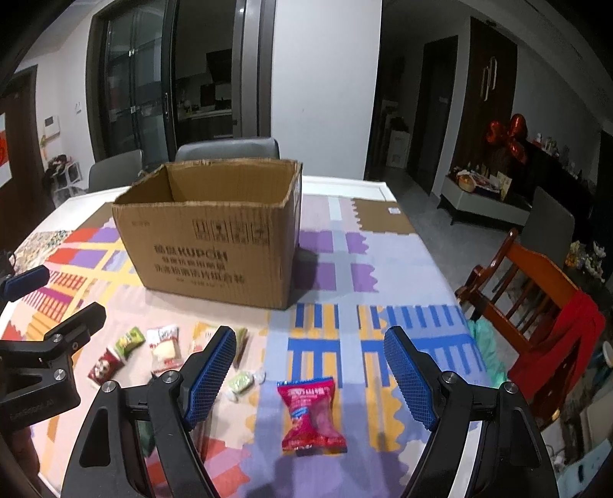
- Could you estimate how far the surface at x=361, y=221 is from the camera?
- Approx. 20 in
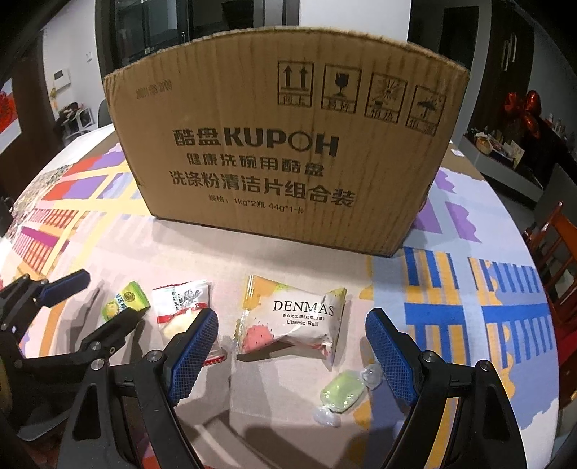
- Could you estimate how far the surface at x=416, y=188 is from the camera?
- Approx. 4 in
